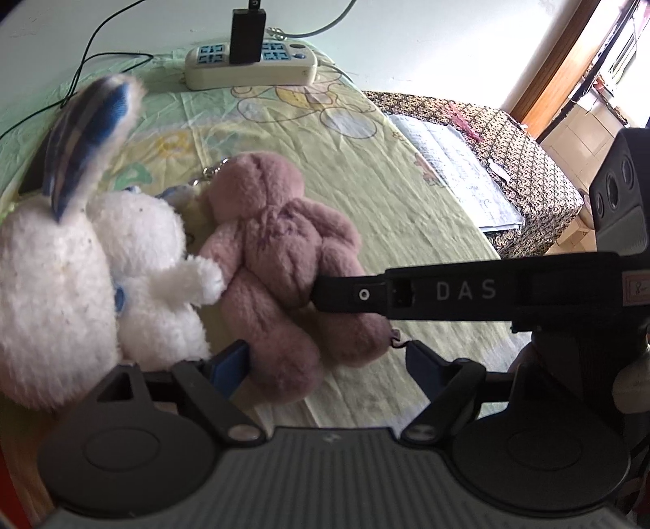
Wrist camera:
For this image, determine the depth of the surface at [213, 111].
Roughly 0.269 m.
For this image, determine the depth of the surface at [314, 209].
Roughly 0.178 m.
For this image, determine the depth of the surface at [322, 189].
Roughly 0.245 m.
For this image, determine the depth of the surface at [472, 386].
Roughly 0.079 m.
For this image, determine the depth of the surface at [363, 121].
Roughly 0.318 m.
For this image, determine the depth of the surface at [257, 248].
Roughly 0.156 m.
